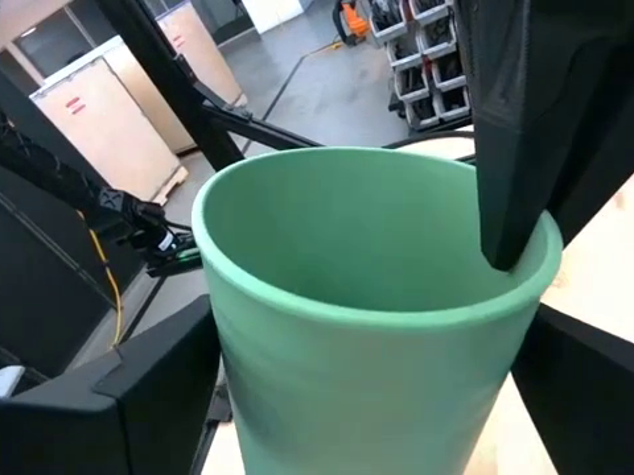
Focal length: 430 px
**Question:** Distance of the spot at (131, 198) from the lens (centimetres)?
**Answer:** 69.9 centimetres.

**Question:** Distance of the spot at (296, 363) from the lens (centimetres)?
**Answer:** 6.8 centimetres.

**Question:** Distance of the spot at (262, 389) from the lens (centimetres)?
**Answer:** 7.9 centimetres.

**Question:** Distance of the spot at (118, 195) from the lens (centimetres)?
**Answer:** 67.7 centimetres.

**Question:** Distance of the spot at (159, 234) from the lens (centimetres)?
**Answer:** 73.4 centimetres.

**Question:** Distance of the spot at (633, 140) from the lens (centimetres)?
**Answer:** 8.2 centimetres.

